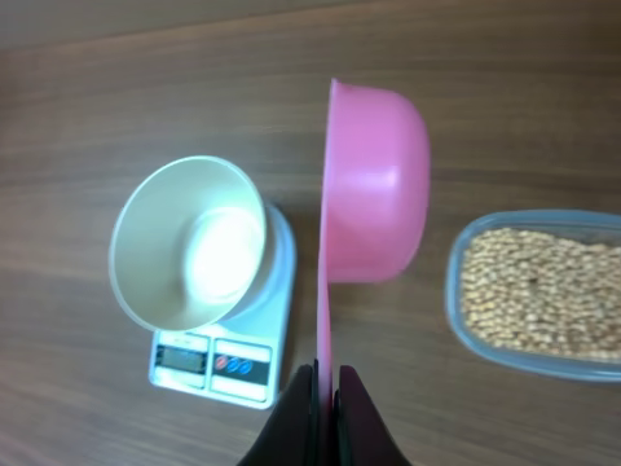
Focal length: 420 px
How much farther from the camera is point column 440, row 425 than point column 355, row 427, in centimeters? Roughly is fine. 30 cm
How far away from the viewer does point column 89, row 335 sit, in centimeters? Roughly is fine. 53 cm
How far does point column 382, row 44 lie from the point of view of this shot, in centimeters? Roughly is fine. 49 cm
